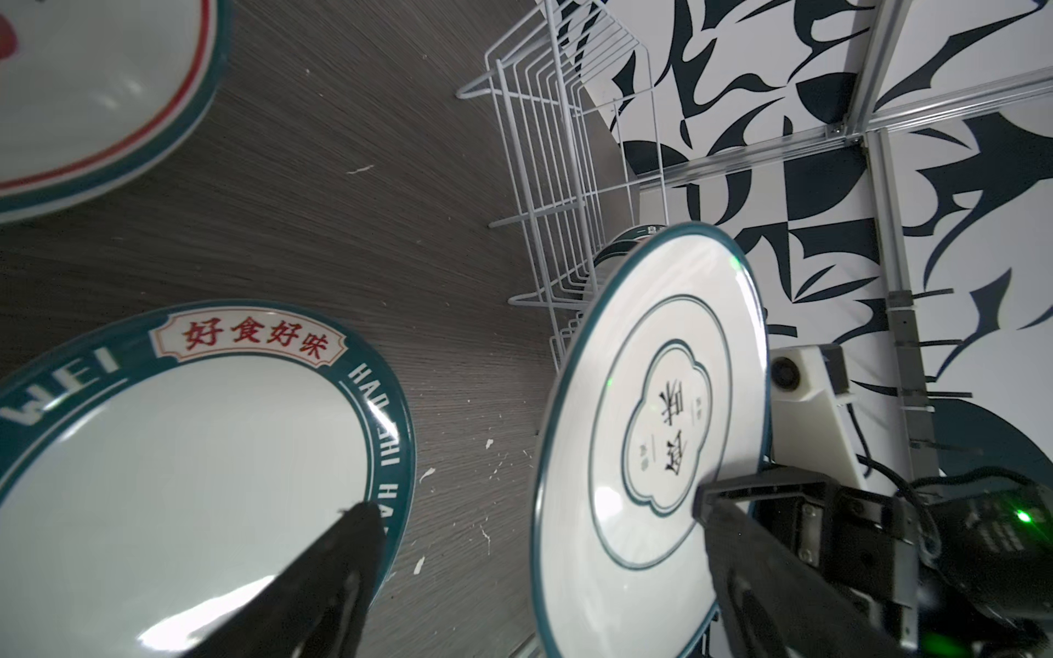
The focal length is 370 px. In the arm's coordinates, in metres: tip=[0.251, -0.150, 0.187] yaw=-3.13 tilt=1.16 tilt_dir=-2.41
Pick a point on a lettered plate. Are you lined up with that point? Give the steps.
Lettered plate: pixel (199, 430)
Where the gripper would land if lowered vertically: (262, 466)
Error right in the image ≈ -0.024 m
Error up in the image ≈ 0.017 m
Image right, in the arm's axes = (cos(yaw), sin(yaw)) = (cos(-3.13), sin(-3.13)) = (-1.000, -0.012)
Image up, in the arm's axes = (-sin(yaw), cos(yaw)) = (0.012, -1.000)
Move = error right · image right + error up · image up = -0.024 · (-1.000, -0.012) + 0.017 · (0.012, -1.000) = (0.024, -0.017) m
Target = tip + move = (0.251, -0.150) + (0.024, -0.017) = (0.275, -0.167) m
Distance to move = √(0.024² + (-0.017)²) = 0.029 m
Lined up (within 0.02 m)? 0.029 ≥ 0.02, so no
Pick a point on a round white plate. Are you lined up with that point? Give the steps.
Round white plate: pixel (111, 69)
Where the gripper would land if lowered vertically: (262, 466)
Error right in the image ≈ -0.068 m
Error up in the image ≈ 0.133 m
Image right, in the arm's axes = (cos(yaw), sin(yaw)) = (cos(-3.13), sin(-3.13)) = (-1.000, -0.012)
Image up, in the arm's axes = (-sin(yaw), cos(yaw)) = (0.012, -1.000)
Move = error right · image right + error up · image up = -0.068 · (-1.000, -0.012) + 0.133 · (0.012, -1.000) = (0.070, -0.132) m
Target = tip + move = (0.251, -0.150) + (0.070, -0.132) = (0.321, -0.282) m
Distance to move = √(0.070² + (-0.132)²) = 0.149 m
Lined up (within 0.02 m)? 0.149 ≥ 0.02, so no
